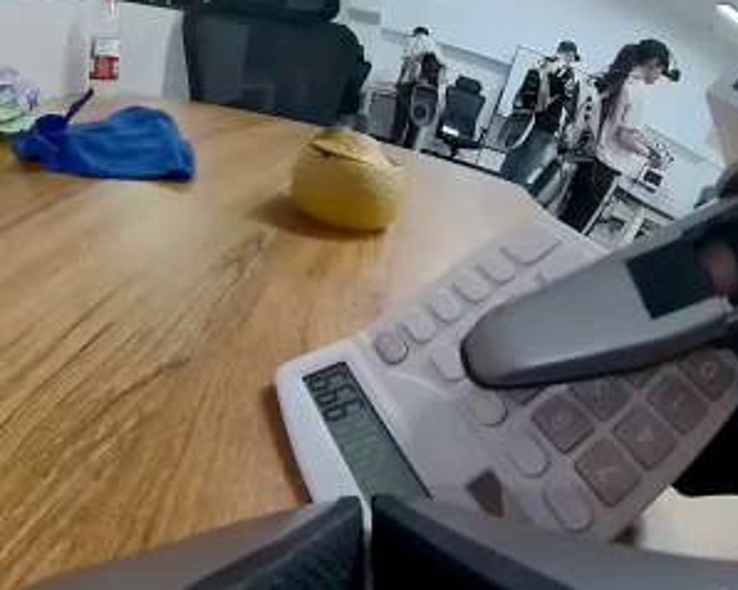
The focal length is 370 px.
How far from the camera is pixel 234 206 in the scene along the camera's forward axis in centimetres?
29.2

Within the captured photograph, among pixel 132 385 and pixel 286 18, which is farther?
pixel 286 18

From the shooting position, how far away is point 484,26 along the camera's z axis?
362.6cm

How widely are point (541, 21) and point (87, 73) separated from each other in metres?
4.594

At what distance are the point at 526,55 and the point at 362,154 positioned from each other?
15.350ft

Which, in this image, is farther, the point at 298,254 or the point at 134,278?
the point at 298,254

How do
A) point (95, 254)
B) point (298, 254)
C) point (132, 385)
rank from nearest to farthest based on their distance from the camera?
point (132, 385) → point (95, 254) → point (298, 254)

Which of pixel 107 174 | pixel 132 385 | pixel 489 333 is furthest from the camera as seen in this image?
pixel 107 174

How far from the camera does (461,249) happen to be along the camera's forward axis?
338mm

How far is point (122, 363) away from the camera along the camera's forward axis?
135 mm

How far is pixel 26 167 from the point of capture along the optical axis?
27.2 cm

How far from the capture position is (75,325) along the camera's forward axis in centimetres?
14.3

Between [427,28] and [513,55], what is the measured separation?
40.04 inches

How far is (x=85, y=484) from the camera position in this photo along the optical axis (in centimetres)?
9.1

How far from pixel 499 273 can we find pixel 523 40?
189.79 inches

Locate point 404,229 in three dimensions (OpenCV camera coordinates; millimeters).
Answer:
(33, -61, 340)

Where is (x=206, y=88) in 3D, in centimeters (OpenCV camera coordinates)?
(-45.2, -59.2, 93.8)

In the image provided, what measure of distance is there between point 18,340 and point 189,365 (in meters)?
0.081

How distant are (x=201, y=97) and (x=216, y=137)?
632 millimetres

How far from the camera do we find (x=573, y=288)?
0.291ft

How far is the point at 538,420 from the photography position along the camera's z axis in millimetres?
110

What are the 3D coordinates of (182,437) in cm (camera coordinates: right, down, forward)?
(-6.6, 5.0, 11.7)

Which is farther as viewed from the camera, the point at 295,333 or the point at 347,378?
the point at 295,333
